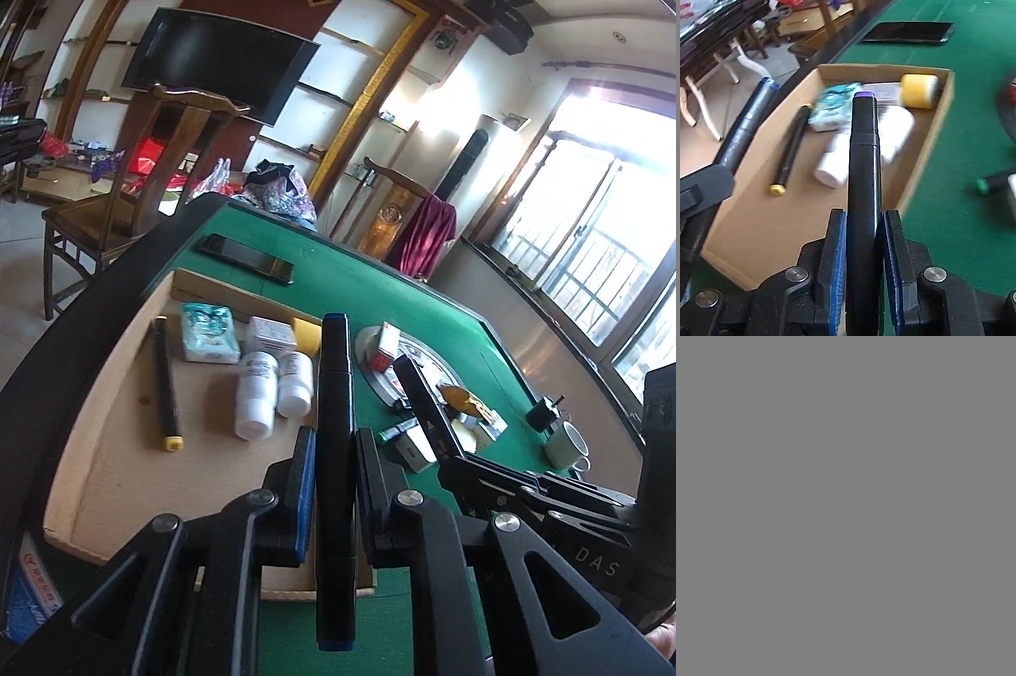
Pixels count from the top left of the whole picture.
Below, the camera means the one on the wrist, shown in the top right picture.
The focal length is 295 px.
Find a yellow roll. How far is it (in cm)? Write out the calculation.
Position in the image: (919, 90)
Opposite edges: (919, 109), (921, 73)
Span in pixels = sqrt((921 - 919)**2 + (109 - 73)**2) = 36 px
True span ~ 4.1 cm
Depth = focal length * true span / span in pixels = 295 * 4.1 / 36 = 33.6 cm
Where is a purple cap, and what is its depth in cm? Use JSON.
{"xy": [863, 200], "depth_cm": 12.1}
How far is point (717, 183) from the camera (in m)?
0.145
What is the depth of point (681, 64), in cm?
130.3
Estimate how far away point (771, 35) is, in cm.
264.7
